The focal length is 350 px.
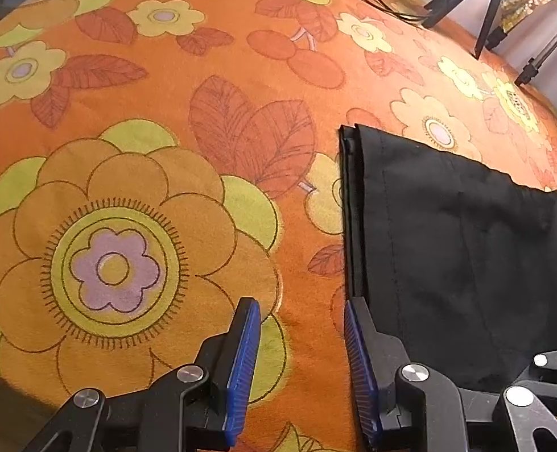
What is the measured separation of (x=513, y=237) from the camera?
0.254 meters

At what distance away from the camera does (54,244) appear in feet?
0.474

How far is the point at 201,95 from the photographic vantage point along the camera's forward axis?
215mm

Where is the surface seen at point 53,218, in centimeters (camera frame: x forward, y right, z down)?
(15.0, -11.3, -0.3)

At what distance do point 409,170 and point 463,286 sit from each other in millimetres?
91

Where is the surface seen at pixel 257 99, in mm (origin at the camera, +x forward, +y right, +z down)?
(229, -15, -87)

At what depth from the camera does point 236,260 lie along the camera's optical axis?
172mm

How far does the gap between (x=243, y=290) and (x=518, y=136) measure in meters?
0.417

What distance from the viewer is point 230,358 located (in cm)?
8.5

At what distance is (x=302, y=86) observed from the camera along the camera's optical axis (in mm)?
251

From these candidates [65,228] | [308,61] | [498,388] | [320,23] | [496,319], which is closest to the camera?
[65,228]

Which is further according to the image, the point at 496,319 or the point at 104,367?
the point at 496,319

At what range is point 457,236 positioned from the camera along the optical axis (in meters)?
0.227

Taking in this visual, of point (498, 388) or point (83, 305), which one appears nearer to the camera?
point (83, 305)

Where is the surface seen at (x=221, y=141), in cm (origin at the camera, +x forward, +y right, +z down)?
(20.2, -3.4, -5.0)

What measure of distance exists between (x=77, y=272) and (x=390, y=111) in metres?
0.258

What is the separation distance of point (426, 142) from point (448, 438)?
0.261m

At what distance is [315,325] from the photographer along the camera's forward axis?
0.553 ft

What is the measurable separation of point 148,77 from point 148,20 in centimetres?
7.5

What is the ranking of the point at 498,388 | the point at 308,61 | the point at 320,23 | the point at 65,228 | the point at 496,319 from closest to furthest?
1. the point at 65,228
2. the point at 498,388
3. the point at 496,319
4. the point at 308,61
5. the point at 320,23

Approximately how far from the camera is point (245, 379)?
0.274ft

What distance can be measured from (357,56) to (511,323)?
10.71 inches
